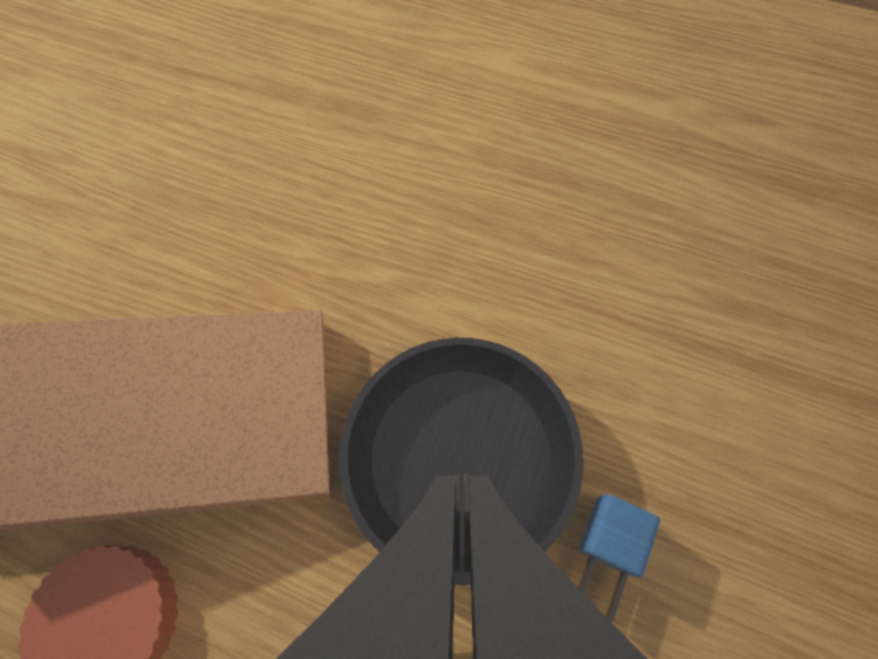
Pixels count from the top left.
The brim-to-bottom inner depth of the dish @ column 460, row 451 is 1.6 cm.
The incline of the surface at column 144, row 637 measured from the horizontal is 0°.
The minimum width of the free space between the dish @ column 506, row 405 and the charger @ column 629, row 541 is 0.9 cm.
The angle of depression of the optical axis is 69°.
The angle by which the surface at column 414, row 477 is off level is 0°.
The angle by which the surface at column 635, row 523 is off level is 0°.
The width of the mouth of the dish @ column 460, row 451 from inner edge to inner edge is 9.0 cm.
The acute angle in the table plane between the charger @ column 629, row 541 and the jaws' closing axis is 65°.
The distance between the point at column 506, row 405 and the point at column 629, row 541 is 7.1 cm.
